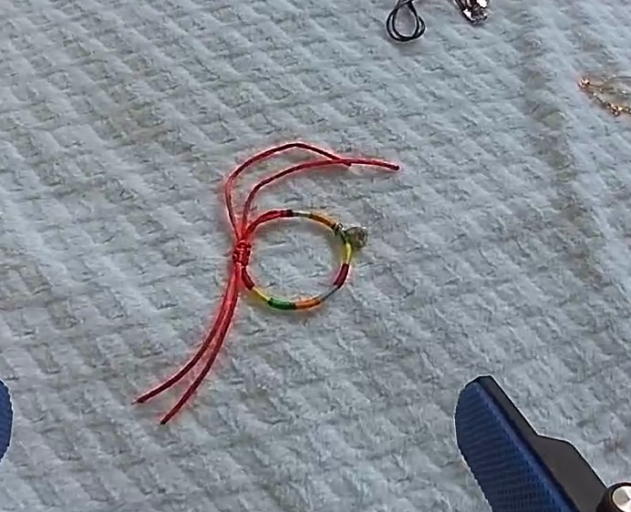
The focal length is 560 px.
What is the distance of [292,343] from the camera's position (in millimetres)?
228

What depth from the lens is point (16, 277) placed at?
0.224 m

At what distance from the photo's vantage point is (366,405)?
0.223 m

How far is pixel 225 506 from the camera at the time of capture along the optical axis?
0.668ft

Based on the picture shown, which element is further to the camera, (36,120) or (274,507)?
(36,120)

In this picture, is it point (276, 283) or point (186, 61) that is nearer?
point (276, 283)

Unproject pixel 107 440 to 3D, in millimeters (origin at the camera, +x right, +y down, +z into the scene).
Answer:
(-82, 76, 207)

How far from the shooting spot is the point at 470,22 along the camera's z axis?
0.300 meters

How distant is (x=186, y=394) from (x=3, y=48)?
0.225 meters

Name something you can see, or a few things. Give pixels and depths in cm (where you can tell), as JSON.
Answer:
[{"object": "bed", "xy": [72, 51], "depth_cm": 27.3}, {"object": "red cord bracelet", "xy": [295, 257]}]

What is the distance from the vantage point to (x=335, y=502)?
208 millimetres

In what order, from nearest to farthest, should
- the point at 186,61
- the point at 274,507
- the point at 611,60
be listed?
the point at 274,507 → the point at 186,61 → the point at 611,60

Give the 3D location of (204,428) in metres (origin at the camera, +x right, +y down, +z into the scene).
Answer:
(-0.043, 0.069, 0.213)

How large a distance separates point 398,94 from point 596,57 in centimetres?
14.0

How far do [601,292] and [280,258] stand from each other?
156 millimetres

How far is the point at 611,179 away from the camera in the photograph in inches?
10.61

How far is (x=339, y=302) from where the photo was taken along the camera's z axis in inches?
9.31

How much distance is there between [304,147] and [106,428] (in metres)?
0.152
